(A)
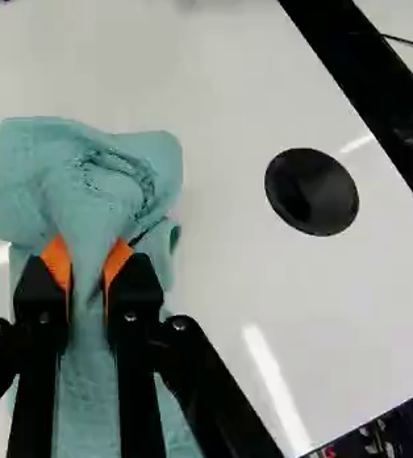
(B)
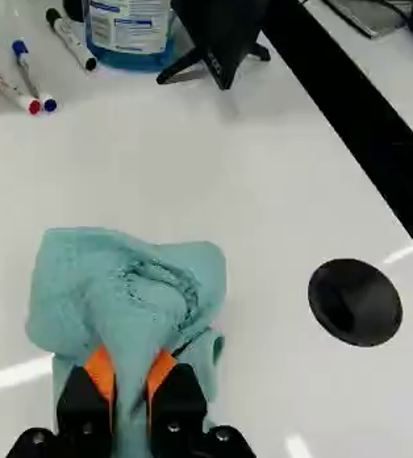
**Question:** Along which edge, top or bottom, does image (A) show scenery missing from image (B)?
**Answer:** Bottom

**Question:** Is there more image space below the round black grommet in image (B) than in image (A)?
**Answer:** No

